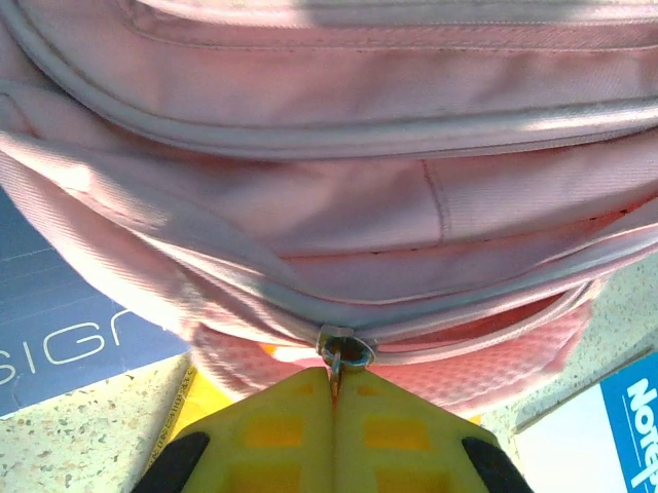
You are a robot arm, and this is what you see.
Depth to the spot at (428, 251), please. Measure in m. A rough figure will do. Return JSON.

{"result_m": 0.12}

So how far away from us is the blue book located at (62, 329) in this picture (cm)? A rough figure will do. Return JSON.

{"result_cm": 16}

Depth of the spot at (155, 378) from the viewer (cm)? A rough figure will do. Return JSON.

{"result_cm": 17}

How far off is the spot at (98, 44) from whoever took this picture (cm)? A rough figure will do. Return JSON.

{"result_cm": 11}

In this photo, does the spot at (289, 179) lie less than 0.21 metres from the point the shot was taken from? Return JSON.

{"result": true}

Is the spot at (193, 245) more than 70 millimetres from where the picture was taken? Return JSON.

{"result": true}

